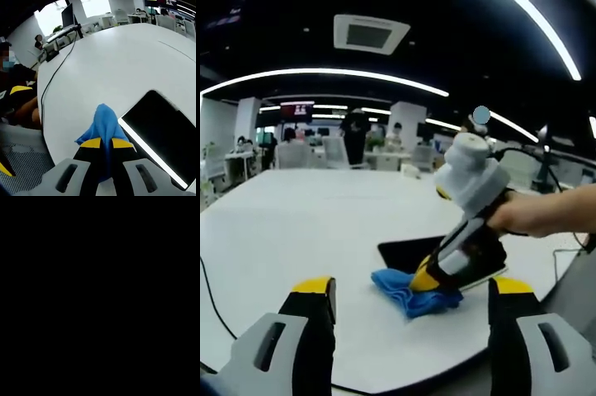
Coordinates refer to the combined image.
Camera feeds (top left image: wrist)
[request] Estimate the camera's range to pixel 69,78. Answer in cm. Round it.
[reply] The depth is 24 cm.
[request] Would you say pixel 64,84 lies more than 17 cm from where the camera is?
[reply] Yes
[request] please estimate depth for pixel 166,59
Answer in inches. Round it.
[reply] Roughly 8 in.
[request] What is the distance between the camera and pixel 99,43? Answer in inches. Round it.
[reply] Estimated at 14 in.
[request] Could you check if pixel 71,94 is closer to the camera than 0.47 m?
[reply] Yes
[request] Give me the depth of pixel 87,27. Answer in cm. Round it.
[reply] It's about 337 cm away.
